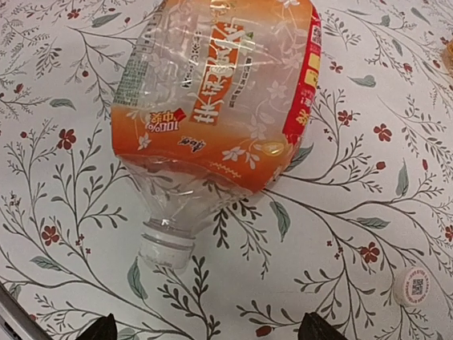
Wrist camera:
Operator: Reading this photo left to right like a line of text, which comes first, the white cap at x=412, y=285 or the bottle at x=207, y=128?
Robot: The bottle
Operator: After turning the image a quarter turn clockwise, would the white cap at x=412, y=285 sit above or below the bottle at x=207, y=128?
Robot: Below
